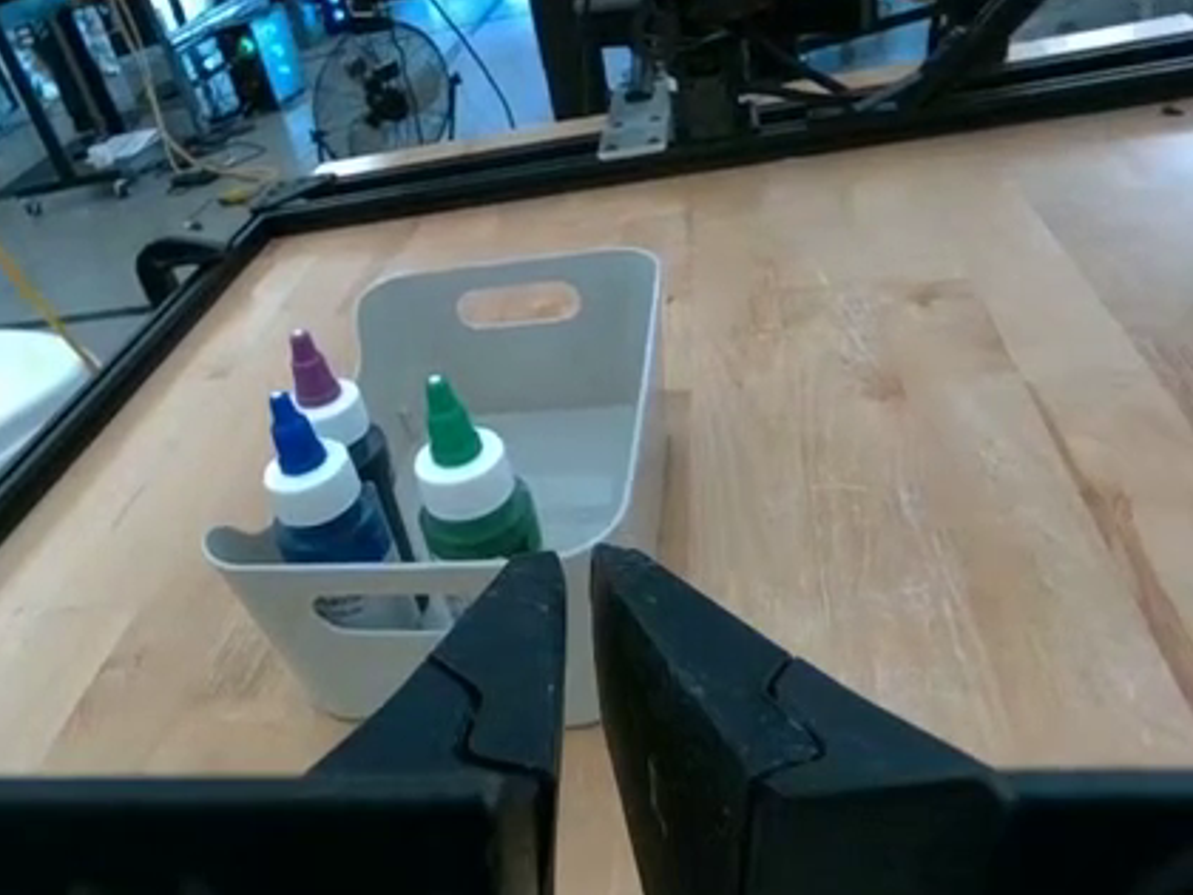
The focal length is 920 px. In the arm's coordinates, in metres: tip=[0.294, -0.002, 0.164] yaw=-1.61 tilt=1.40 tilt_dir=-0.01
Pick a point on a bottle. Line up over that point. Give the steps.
Bottle: pixel (325, 510)
Where the gripper would land: below the image
Gap right in the image: about -0.076 m
Gap up in the image: about 0.142 m
Image right, in the arm's axes = (cos(yaw), sin(yaw)) = (cos(-1.61), sin(-1.61)) = (-0.039, -0.999)
Image up, in the arm's axes = (-sin(yaw), cos(yaw)) = (0.999, -0.039)
Move = gap right * image right + gap up * image up = -0.076 * (-0.039, -0.999) + 0.142 * (0.999, -0.039) = (0.145, 0.070) m
New position = tip + move = (0.294, -0.002) + (0.145, 0.070) = (0.439, 0.068) m
Length of the move = sqrt(0.145^2 + 0.070^2) = 0.161 m
Lined up before moving (within 0.02 m)? 0.161 >= 0.02, so no
